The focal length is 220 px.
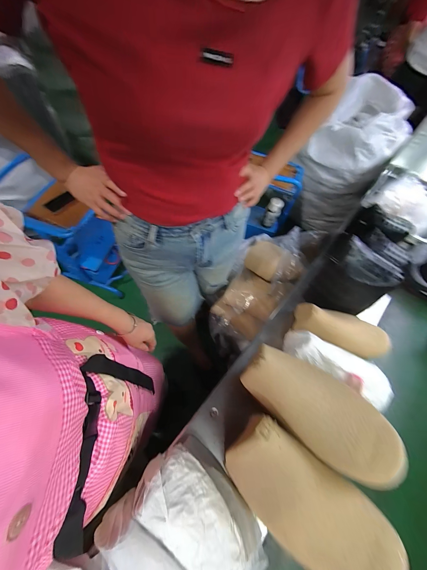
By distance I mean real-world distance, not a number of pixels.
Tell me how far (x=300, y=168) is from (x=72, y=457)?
142.9 centimetres

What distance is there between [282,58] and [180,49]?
0.132m

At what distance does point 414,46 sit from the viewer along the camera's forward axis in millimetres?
1221

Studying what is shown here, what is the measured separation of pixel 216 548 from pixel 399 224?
84.6 cm

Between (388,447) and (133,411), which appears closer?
(388,447)

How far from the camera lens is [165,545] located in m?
0.349

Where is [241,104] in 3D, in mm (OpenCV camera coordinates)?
(38, -240, 295)

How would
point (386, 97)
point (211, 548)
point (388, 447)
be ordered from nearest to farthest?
1. point (388, 447)
2. point (211, 548)
3. point (386, 97)

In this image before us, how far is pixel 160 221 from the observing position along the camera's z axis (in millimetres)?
424

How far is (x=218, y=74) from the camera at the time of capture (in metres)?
0.261

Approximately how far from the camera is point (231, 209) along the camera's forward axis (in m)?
0.461

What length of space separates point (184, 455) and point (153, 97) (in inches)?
21.36

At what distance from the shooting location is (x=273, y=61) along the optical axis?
27.2 cm

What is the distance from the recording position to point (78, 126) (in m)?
1.361

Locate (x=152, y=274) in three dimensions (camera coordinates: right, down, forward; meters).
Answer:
(-0.159, -0.027, 0.573)

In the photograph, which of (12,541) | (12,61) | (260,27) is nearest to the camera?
(12,541)

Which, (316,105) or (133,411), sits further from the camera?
(316,105)

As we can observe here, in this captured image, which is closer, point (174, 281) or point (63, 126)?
point (174, 281)

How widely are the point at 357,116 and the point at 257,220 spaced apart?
2.797ft

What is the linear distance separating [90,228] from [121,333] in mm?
945

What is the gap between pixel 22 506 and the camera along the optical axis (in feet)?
0.507

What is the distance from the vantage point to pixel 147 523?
0.346m

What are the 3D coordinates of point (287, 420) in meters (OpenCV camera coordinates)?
(0.109, 0.197, 0.324)
